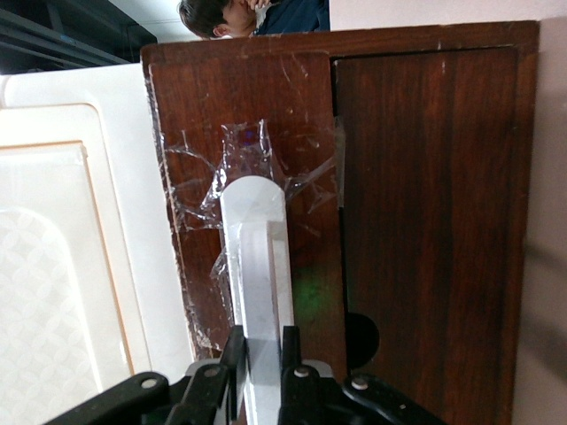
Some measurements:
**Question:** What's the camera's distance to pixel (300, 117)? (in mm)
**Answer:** 156 mm.

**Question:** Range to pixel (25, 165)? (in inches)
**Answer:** 7.2 in.

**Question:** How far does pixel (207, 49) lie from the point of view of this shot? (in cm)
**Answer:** 14.9 cm.

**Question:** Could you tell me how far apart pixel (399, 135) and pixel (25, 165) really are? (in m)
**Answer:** 0.201 m.

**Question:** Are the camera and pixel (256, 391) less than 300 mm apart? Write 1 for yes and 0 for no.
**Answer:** 1

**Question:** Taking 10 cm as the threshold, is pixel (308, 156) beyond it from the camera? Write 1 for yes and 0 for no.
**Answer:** 1

